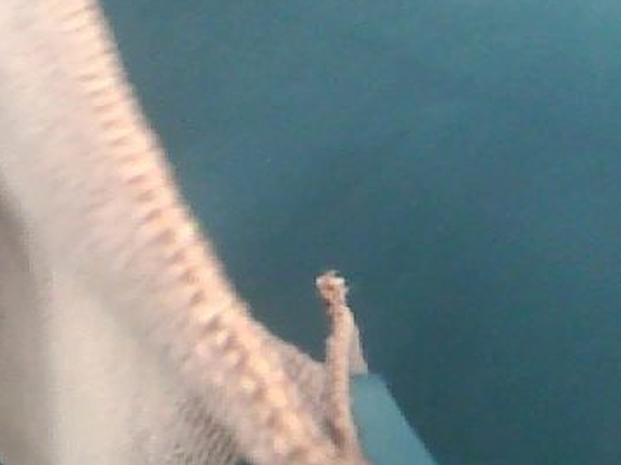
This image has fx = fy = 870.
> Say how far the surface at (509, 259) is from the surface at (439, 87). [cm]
Between the surface at (509, 259) and the surface at (439, 87), the distance is 18.5 centimetres.
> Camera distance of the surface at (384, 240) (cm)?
The distance from the camera to the surface at (384, 240) is 59.2 centimetres.
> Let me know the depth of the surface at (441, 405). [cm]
The z-distance from the camera to the surface at (441, 405) is 50.9 centimetres.
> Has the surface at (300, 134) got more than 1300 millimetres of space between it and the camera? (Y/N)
N.
